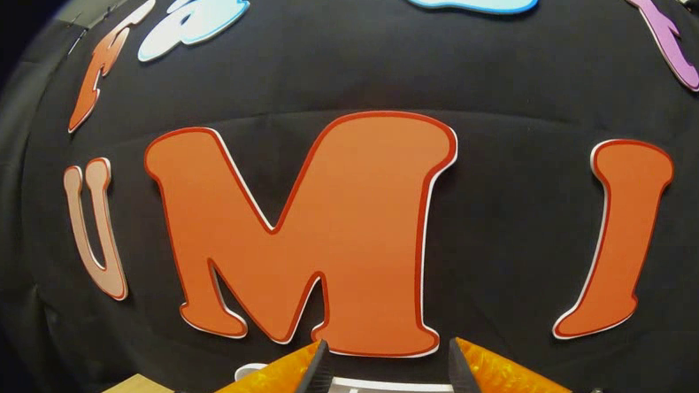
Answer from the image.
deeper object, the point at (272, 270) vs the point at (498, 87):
point at (272, 270)
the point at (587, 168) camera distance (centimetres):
21.2
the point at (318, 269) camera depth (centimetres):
26.0
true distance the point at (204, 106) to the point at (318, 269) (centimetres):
23.4
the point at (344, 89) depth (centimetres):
24.8
